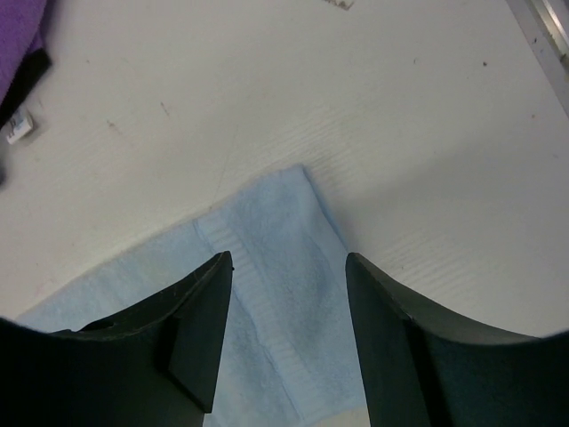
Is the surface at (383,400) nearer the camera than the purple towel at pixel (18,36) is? Yes.
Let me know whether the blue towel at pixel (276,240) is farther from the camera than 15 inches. No.
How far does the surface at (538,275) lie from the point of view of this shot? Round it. ~22 centimetres.
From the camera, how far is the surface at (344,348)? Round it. ~24 centimetres.
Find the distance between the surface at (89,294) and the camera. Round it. ~26 centimetres.
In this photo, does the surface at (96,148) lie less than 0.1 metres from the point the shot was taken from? No.
